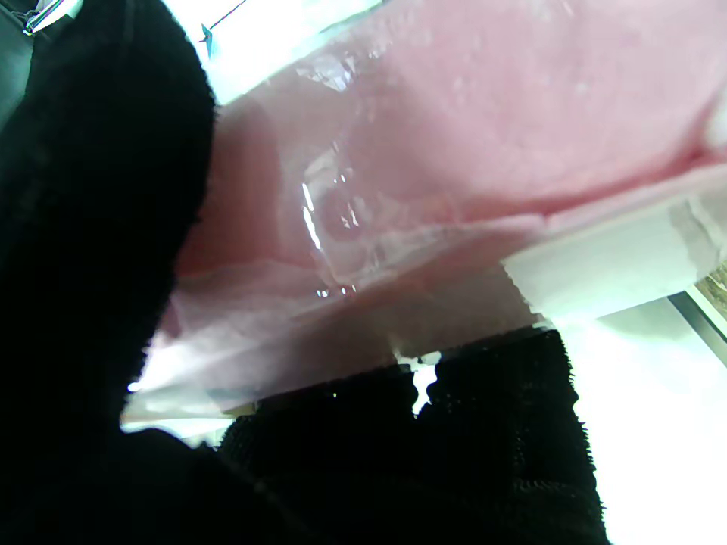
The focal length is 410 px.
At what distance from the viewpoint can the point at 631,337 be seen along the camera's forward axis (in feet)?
1.672

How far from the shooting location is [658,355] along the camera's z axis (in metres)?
0.491

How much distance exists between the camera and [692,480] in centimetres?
42.9

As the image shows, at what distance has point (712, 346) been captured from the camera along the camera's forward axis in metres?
0.468

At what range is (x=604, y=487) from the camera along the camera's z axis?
0.454 m

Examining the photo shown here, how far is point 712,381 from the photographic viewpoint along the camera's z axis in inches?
18.10
